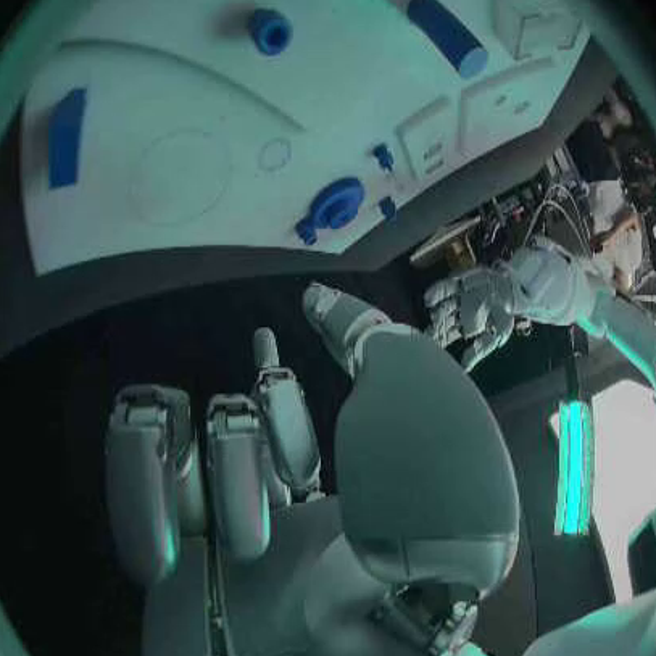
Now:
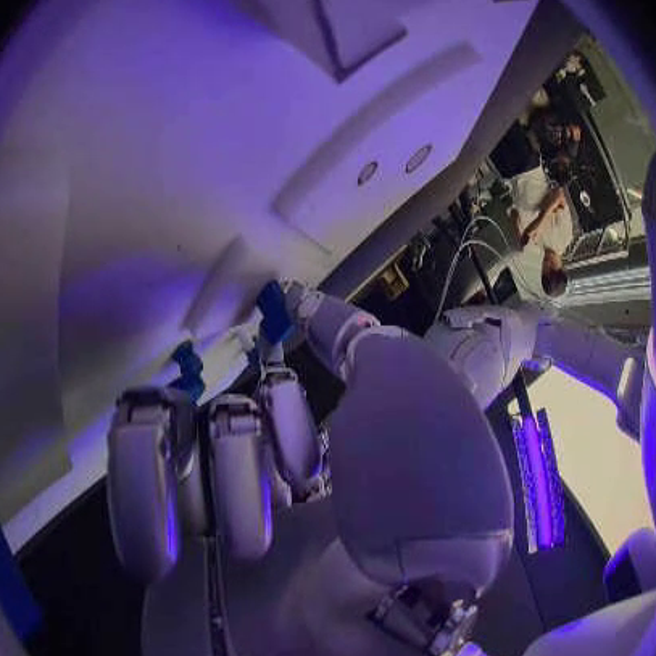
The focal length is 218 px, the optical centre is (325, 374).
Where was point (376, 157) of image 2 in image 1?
[506, 92]
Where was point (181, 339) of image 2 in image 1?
[391, 135]
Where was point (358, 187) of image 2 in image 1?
[494, 106]
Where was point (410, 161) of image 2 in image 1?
[518, 106]
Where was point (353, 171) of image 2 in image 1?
[496, 94]
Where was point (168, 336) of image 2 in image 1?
[394, 122]
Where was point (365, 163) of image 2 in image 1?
[502, 93]
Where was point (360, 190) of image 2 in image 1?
[493, 109]
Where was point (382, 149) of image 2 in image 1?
[510, 90]
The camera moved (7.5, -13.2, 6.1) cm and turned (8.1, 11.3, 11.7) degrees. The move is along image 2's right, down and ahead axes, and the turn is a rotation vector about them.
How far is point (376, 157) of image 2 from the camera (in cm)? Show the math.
In image 1: (506, 92)
Lens distortion: too large to triangulate
Estimated depth ≈ 8.4 cm
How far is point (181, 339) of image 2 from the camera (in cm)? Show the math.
In image 1: (391, 135)
Lens distortion: too large to triangulate
Estimated depth ≈ 10.5 cm
